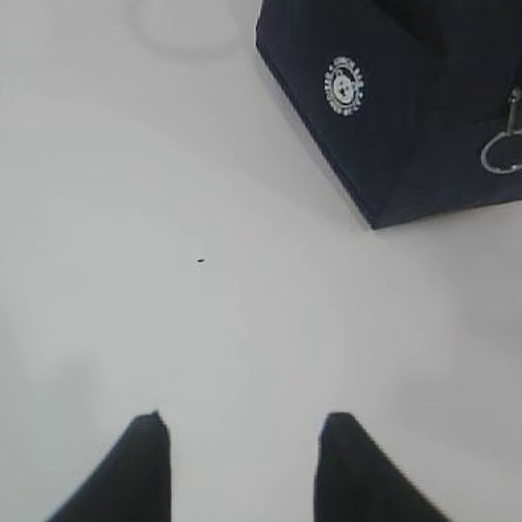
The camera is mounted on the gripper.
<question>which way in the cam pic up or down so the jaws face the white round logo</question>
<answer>up</answer>
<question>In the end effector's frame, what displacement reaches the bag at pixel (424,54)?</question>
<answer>right: 9.5 cm / up: 4.3 cm / forward: 29.1 cm</answer>
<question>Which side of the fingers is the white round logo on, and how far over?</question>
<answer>right: 6.5 cm</answer>
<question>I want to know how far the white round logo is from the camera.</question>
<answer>around 44.8 cm</answer>
